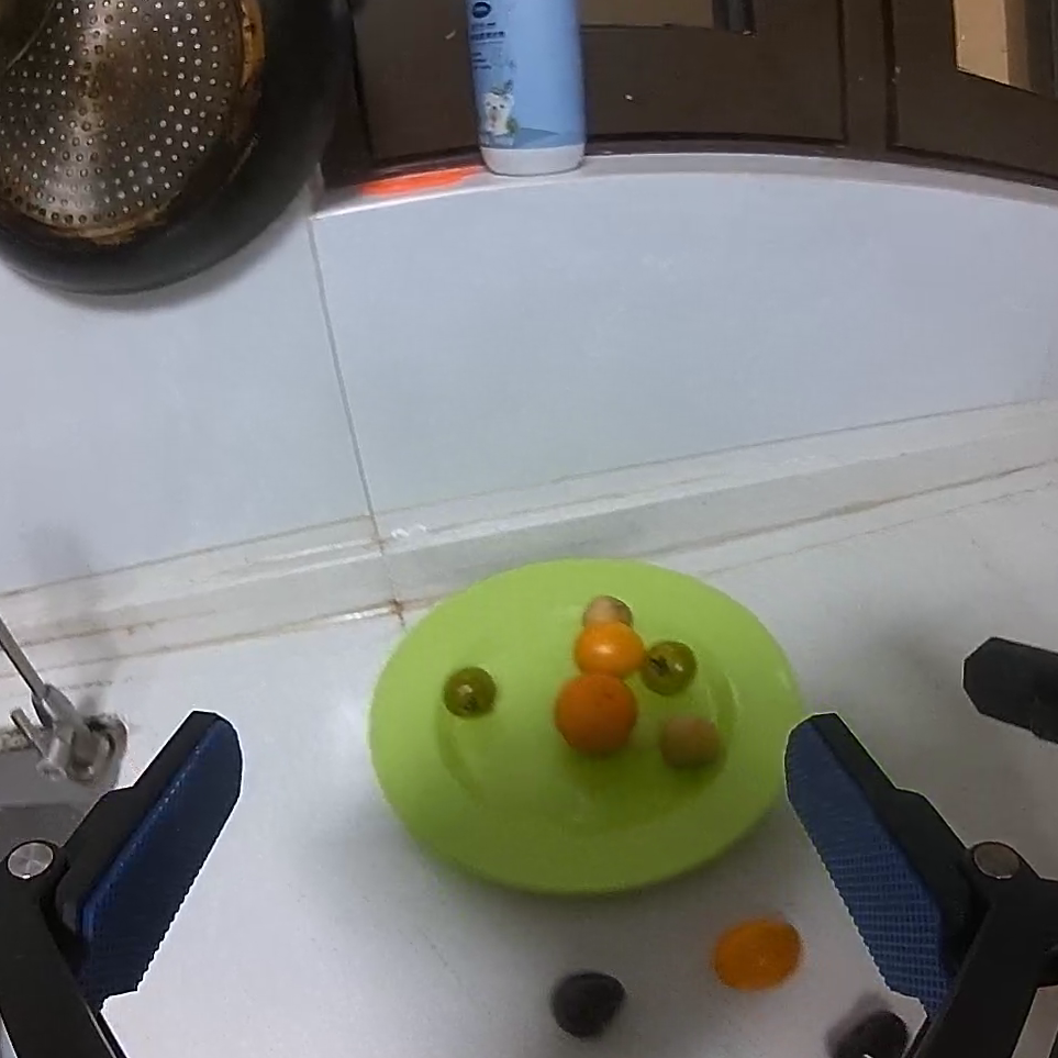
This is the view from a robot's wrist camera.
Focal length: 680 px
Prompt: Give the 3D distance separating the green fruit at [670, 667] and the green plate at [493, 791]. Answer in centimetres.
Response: Approx. 11.0 cm.

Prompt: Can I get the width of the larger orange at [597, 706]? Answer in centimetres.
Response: Approx. 3.9 cm.

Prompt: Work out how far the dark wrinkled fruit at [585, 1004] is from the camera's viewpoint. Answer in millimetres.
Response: Approx. 205 mm.

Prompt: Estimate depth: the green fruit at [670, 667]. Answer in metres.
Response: Approx. 0.338 m.

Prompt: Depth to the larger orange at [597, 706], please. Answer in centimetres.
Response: Approx. 31.0 cm.

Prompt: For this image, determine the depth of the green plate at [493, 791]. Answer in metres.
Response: Approx. 0.309 m.

